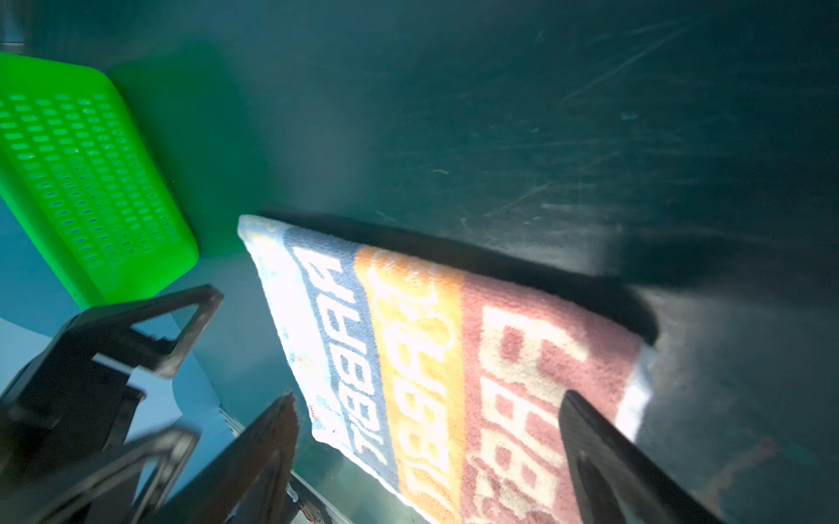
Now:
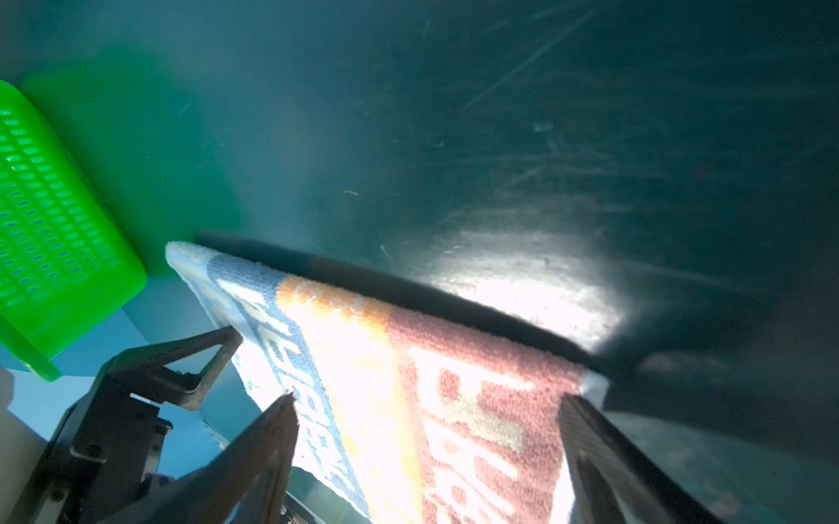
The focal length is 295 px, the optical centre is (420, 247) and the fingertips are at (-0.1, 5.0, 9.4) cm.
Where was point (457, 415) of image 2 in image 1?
[516, 376]
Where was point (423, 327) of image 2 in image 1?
[497, 287]
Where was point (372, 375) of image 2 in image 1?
[436, 336]
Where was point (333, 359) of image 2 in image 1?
[395, 324]
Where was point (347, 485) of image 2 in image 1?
[379, 459]
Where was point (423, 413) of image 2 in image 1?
[482, 372]
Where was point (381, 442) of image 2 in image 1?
[433, 405]
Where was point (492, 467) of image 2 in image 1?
[545, 422]
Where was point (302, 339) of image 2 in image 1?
[366, 306]
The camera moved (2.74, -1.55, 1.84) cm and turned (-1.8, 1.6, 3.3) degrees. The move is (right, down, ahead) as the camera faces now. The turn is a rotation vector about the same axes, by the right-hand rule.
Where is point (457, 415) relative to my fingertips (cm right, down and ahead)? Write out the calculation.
Match in image 1: (516, 376)
Lens distortion: small
Without the rotation = (516, 376) rotated by (1.8, -1.6, -3.3) degrees = (513, 359)
Parallax in x = 513 − 457 = 56 px
Pixels from centre = 513 − 420 = 93 px
Depth = (focal length × move right − pixels from centre × move ahead) ÷ parallax = (295 × 2.74 − 93 × 1.84) ÷ 56 = (808.3 − 171.12) ÷ 56 = 637.18 ÷ 56 = 11.4 cm
Right of the camera ≈ 1.4 cm
Down from the camera ≈ 6.1 cm
From the fingertips = (right, down, depth) − fingertips = (1.4, 6.1, 11.4) − (-0.1, 5.0, 9.4) = (1.5, 1.1, 2.0) cm
If I closed now, would that point be between the fingertips? no
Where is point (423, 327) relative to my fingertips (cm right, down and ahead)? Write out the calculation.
Match in image 1: (497, 287)
Lens distortion: small
Without the rotation = (497, 287) rotated by (1.8, -1.6, -3.3) degrees = (490, 273)
Parallax in x = 490 − 423 = 67 px
Pixels from centre = 490 − 420 = 70 px
Depth = (focal length × move right − pixels from centre × move ahead) ÷ parallax = (295 × 2.74 − 70 × 1.84) ÷ 67 = (808.3 − 128.8) ÷ 67 = 679.5 ÷ 67 = 10.1 cm
Right of the camera = (x − centre x) × depth ÷ focal length = (423 − 420) × 10.1 ÷ 295 = 0.1 cm
Down from the camera = (y − centre y) × depth ÷ focal length = (327 − 247) × 10.1 ÷ 295 = 2.7 cm
From the fingertips = (right, down, depth) − fingertips = (0.1, 2.7, 10.1) − (-0.1, 5.0, 9.4) = (0.2, -2.3, 0.7) cm
If I closed now, would that point be between the fingertips? no
